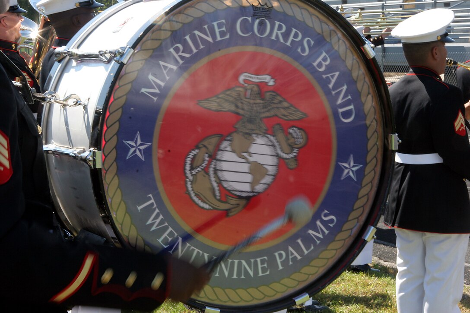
From one end to the other, the white cap cover at [425, 26] is roughly 0.9 ft.
The z-distance from the camera to the white cap cover at [425, 26] is 10.9 ft.
distance from the white cap cover at [425, 26] to the drum lug at [96, 56] is roughly 5.5 ft
